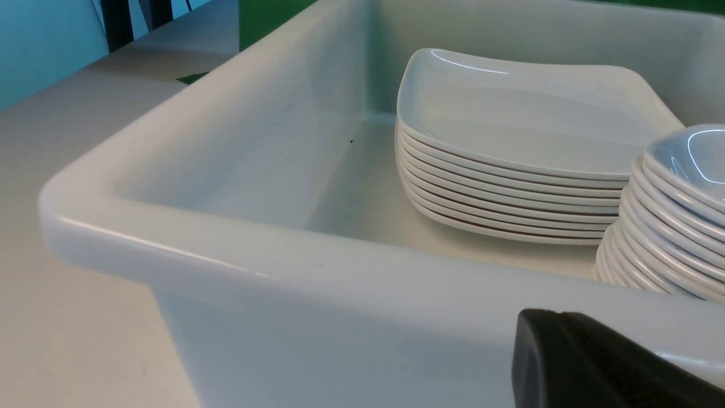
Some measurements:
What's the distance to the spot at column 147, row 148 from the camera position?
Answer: 21.5 centimeters
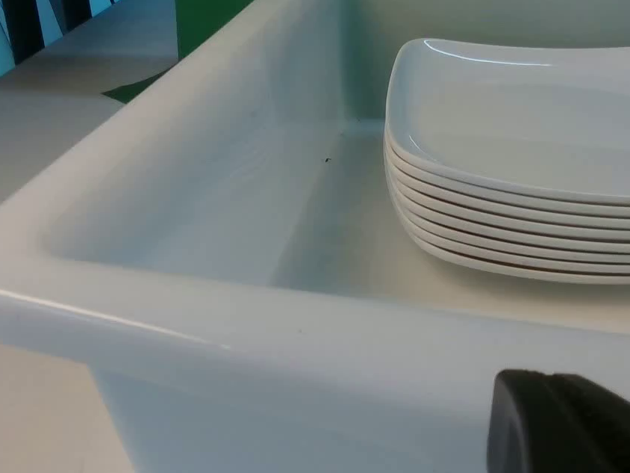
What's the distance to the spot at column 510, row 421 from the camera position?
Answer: 10.4 centimeters
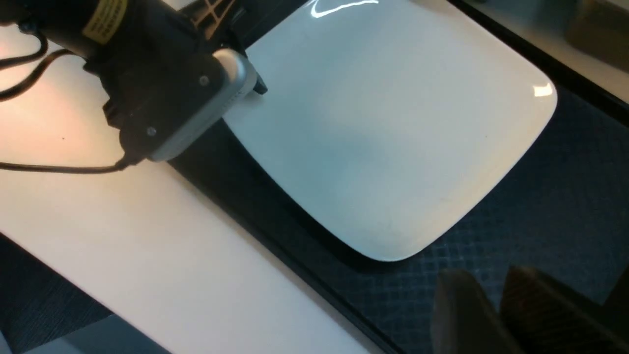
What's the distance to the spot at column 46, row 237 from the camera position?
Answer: 36.6 centimeters
